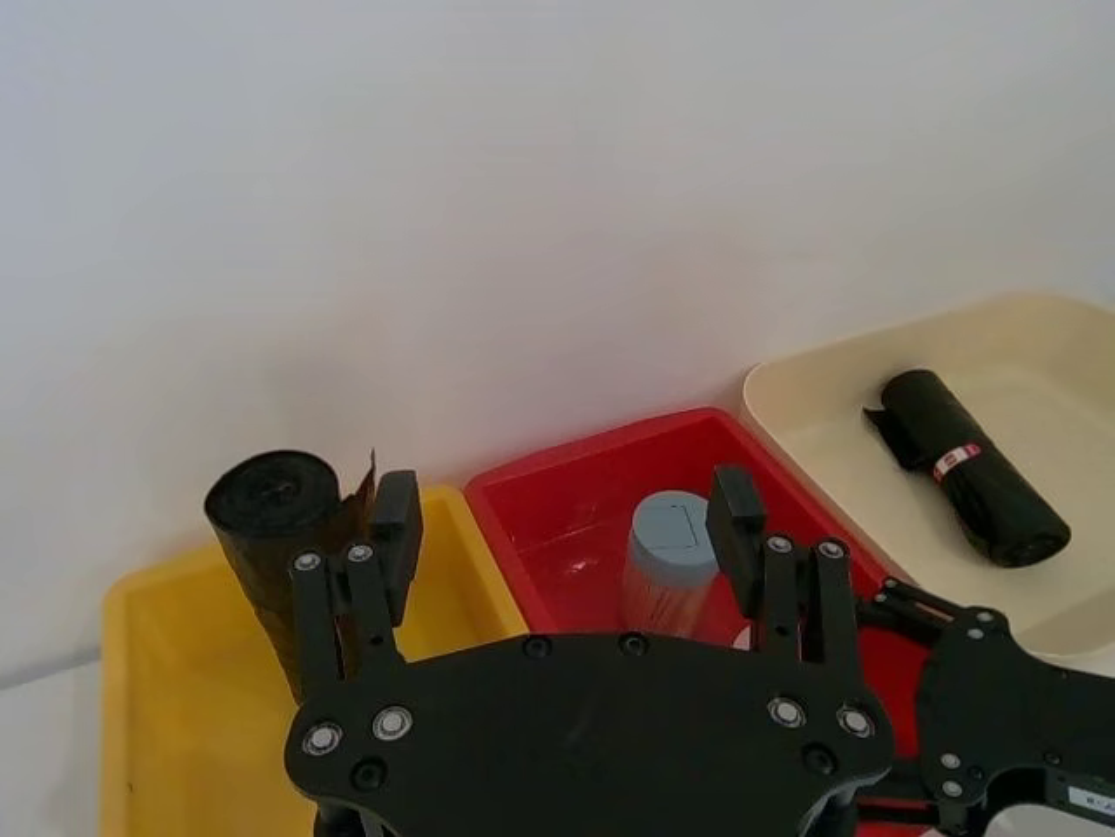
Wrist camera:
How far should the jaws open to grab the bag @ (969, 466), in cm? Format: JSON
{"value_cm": 4.9}
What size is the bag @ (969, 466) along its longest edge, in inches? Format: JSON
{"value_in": 6.9}
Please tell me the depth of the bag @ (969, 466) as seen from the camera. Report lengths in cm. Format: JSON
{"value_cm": 48.6}
